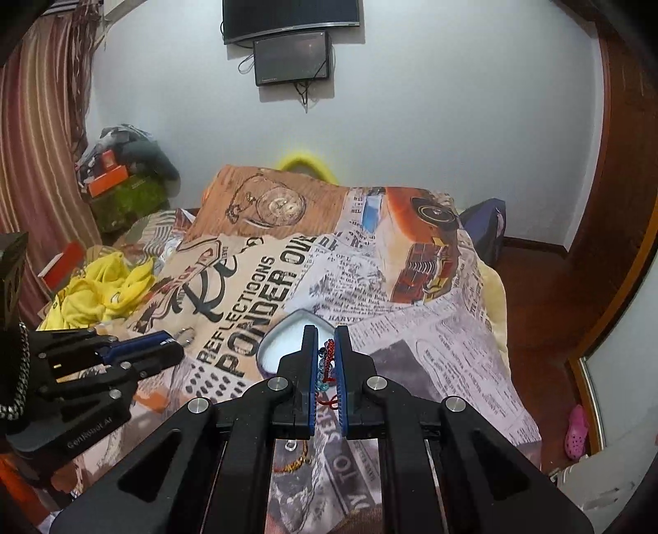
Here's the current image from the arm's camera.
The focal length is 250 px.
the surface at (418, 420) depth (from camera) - 2.4 inches.
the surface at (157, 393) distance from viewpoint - 8.5 inches.
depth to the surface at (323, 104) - 45.2 inches.
